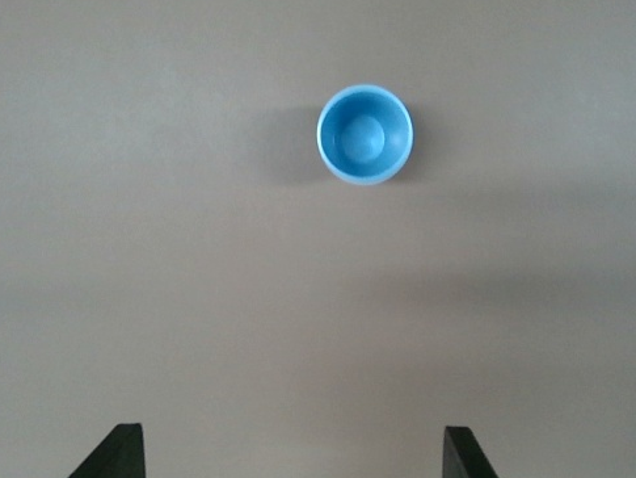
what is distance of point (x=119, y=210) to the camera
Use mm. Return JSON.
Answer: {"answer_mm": 543}
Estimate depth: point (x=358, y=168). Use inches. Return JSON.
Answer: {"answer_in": 19.8}
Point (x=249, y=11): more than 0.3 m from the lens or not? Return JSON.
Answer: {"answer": true}
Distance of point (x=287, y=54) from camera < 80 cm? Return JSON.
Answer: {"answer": true}
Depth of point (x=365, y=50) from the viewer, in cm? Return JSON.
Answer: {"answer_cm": 50.8}
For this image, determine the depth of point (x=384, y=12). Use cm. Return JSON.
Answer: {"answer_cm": 50.2}
